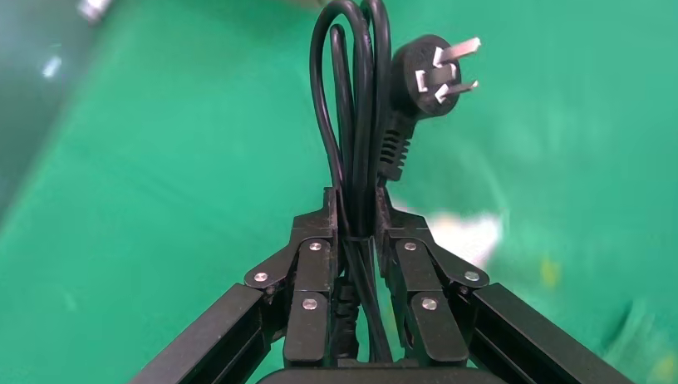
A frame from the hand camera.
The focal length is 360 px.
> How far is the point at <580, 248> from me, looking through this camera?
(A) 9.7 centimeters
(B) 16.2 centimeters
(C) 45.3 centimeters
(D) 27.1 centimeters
(C) 45.3 centimeters
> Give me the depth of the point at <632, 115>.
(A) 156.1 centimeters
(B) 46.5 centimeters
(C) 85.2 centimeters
(B) 46.5 centimeters
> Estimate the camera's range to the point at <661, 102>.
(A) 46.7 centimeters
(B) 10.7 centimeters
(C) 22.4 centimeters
(A) 46.7 centimeters
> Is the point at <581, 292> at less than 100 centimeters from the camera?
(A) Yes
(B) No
(A) Yes
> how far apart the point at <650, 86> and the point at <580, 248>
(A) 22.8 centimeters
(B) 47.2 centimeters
(A) 22.8 centimeters
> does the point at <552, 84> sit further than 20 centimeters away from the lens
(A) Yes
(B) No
(A) Yes
